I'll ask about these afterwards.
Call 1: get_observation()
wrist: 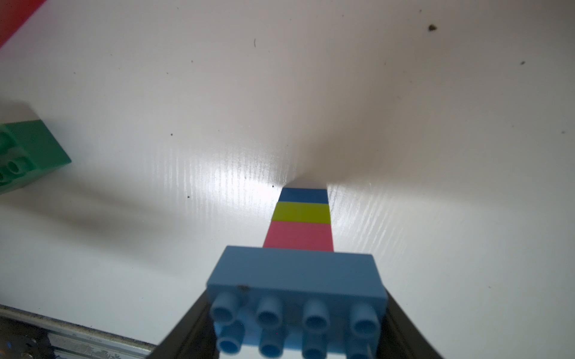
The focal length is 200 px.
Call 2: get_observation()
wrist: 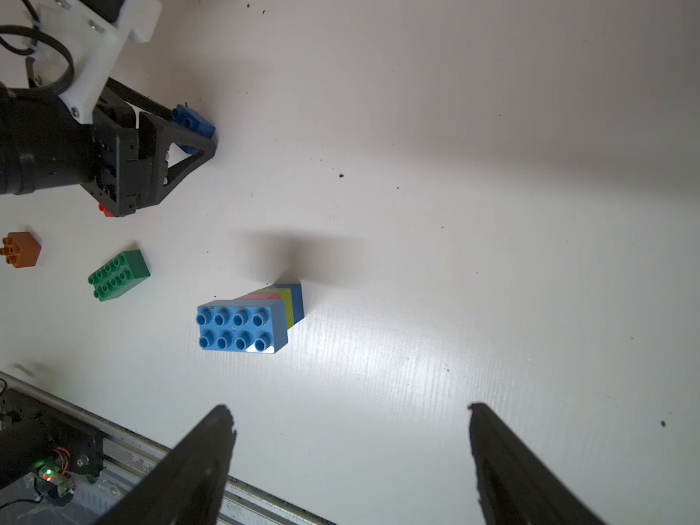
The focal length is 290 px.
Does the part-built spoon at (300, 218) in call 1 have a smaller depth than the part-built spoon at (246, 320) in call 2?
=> yes
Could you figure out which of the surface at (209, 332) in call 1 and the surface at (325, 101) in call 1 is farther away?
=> surface at (325, 101) in call 1
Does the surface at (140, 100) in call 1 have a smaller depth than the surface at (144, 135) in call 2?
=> yes
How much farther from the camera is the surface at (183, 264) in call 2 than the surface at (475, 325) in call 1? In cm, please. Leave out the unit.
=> 13.8
